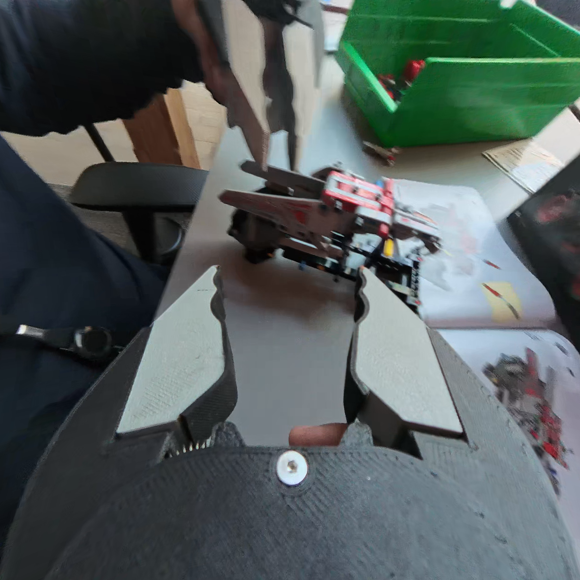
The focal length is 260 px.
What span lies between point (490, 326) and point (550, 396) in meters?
0.063

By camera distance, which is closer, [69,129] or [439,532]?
[439,532]

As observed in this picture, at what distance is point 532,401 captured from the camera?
19.8cm

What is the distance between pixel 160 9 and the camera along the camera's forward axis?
0.736ft

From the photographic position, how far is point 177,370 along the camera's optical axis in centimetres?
7.4

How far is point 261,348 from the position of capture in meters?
0.207

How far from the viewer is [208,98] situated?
1696 mm

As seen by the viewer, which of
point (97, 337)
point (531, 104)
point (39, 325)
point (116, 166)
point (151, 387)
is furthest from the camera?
point (116, 166)

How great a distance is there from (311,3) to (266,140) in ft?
0.363

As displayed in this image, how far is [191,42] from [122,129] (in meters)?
1.641

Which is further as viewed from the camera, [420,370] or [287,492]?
[420,370]

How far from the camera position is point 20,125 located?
279mm

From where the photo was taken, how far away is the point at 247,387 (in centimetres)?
19.2

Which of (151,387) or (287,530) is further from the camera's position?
(151,387)

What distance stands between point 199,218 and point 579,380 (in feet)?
1.190

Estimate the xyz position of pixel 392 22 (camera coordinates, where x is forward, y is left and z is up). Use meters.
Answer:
(0.391, -0.155, 0.403)

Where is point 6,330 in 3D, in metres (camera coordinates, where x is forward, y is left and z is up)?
(0.175, 0.194, -0.029)

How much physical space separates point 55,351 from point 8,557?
0.214 meters

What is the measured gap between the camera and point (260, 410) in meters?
0.186

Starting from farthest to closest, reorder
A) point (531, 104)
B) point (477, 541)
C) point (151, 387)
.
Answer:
point (531, 104)
point (151, 387)
point (477, 541)

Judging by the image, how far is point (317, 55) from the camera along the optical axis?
0.639ft

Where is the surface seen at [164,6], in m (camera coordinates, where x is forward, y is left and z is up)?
(0.222, 0.108, 0.242)

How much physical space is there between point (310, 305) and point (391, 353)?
0.151 metres
